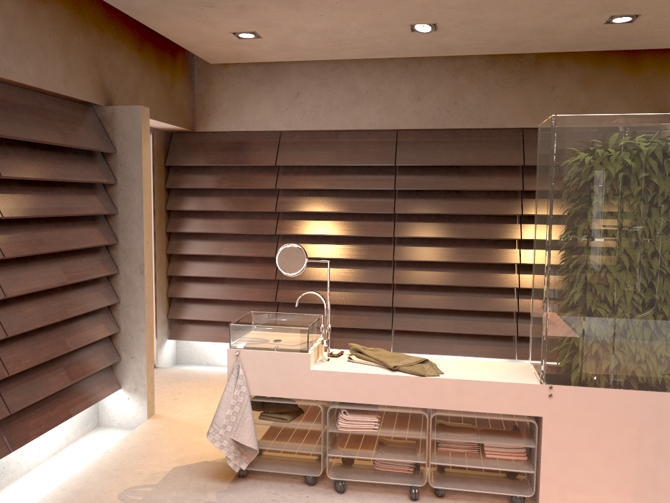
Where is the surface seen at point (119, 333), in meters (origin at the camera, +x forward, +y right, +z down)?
(3.75, -1.39, 0.53)

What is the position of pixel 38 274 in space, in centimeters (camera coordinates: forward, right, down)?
(302, -154, 12)

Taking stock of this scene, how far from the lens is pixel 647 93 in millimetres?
4298

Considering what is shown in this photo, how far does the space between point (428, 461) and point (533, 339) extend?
0.93 m

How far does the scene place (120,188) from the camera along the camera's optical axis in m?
3.66

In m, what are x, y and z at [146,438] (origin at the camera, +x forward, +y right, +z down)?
(3.47, -1.13, 1.12)

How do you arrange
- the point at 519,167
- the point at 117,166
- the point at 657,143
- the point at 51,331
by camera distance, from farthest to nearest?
the point at 519,167, the point at 117,166, the point at 51,331, the point at 657,143

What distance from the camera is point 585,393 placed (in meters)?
2.60

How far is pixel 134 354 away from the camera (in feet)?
12.3

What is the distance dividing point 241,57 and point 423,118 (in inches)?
58.3

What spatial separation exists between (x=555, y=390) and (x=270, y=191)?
9.75 feet

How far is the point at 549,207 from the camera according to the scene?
2.56 m

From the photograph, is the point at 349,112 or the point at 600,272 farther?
the point at 349,112

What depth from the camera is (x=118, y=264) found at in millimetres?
3705

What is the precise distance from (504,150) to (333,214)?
144 centimetres

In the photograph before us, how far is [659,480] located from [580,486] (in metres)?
0.33

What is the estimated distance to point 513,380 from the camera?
8.80 ft

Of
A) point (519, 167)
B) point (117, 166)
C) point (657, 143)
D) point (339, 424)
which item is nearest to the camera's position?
point (657, 143)

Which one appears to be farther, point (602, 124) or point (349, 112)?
point (349, 112)

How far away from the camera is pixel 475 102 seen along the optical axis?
14.8ft

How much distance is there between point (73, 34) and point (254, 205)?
1.95 m

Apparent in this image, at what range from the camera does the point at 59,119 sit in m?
3.21
